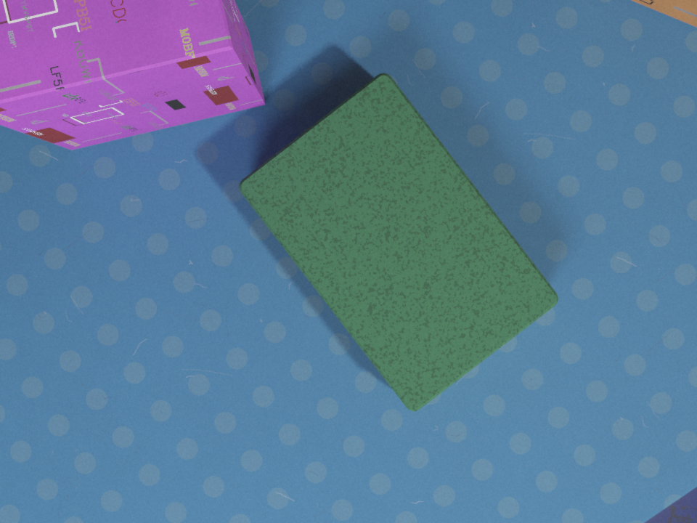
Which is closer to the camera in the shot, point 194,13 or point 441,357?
point 194,13

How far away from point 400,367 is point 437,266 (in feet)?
0.127

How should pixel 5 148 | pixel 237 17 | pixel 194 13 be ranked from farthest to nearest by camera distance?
pixel 5 148 > pixel 237 17 > pixel 194 13

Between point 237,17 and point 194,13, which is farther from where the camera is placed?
point 237,17

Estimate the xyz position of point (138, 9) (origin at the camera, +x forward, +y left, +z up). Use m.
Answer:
(0.229, 0.059, 0.070)

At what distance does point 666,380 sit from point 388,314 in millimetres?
116

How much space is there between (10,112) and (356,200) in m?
0.117

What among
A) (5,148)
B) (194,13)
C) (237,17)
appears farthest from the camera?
(5,148)

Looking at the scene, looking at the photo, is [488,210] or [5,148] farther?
[5,148]

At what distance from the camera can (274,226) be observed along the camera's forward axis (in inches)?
11.64

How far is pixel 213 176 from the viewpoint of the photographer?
0.321 metres

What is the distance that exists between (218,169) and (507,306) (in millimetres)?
123

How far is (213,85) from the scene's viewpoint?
26.8 cm

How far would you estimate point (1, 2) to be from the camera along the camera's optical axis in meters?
0.229

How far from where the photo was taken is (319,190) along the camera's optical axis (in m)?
0.295

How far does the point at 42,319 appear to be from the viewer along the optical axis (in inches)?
12.67

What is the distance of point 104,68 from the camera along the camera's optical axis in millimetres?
230

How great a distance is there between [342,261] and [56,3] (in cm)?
12.6

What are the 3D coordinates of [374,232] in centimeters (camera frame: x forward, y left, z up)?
(29.6, -0.9, 1.0)

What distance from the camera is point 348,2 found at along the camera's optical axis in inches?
12.59

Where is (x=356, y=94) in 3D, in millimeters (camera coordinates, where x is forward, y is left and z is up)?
(295, -3, 60)

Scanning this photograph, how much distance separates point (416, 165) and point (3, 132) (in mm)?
162

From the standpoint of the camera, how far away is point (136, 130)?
1.021ft
